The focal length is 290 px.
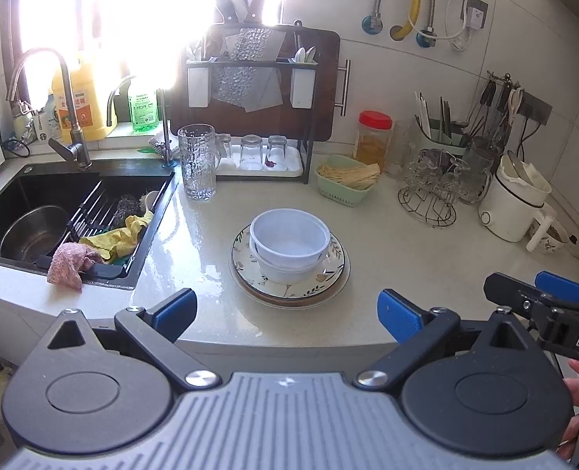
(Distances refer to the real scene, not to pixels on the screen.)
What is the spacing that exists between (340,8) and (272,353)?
2.545ft

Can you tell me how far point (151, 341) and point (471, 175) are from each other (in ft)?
2.818

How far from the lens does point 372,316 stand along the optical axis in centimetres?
45.1

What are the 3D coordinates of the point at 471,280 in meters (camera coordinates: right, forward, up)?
(0.385, 0.526, -0.100)

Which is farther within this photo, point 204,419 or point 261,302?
point 261,302

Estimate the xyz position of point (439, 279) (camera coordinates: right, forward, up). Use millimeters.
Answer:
(299, 522, -92)

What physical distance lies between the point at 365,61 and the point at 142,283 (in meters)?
0.739

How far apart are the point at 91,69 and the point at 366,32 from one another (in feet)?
2.578

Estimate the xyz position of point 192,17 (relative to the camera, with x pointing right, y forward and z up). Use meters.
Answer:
(-0.218, 0.493, 0.486)

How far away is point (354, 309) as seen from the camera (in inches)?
18.15

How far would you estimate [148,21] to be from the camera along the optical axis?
63.5 cm

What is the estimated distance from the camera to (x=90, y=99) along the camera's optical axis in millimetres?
654

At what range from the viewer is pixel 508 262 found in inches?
22.64

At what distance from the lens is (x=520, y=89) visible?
0.565 m

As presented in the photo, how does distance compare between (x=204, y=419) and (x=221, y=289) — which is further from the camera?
(x=221, y=289)

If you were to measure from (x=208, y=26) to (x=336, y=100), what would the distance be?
1.248 feet

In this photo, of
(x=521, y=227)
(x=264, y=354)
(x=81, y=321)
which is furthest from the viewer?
(x=521, y=227)

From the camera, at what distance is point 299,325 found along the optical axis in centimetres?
43.0

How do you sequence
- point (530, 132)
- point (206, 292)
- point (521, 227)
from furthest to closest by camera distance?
point (530, 132) → point (521, 227) → point (206, 292)

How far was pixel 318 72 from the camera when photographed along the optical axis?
0.544m

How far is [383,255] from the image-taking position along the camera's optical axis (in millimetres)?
563

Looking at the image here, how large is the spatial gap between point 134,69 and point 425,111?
2.926 ft

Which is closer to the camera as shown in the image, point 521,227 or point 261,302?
point 261,302
